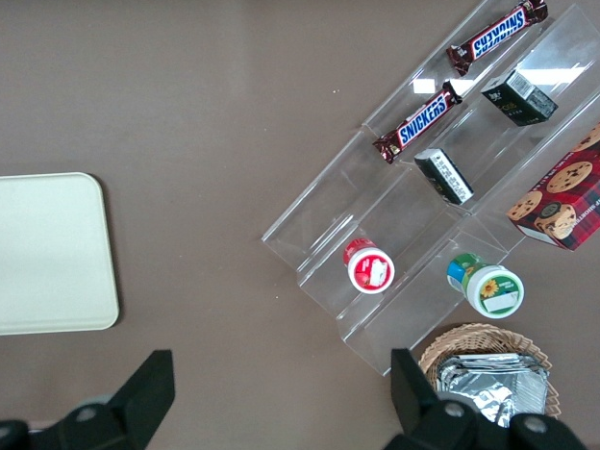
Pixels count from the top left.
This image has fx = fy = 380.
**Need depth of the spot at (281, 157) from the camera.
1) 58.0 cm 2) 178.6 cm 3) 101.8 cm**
1) 58.0 cm

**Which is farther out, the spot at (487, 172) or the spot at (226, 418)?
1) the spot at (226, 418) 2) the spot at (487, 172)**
1) the spot at (226, 418)

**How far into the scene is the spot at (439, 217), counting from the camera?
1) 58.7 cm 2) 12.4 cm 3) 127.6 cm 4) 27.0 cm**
1) 58.7 cm

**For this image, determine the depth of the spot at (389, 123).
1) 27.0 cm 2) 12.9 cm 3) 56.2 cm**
3) 56.2 cm

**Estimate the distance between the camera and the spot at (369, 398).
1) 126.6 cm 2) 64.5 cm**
2) 64.5 cm

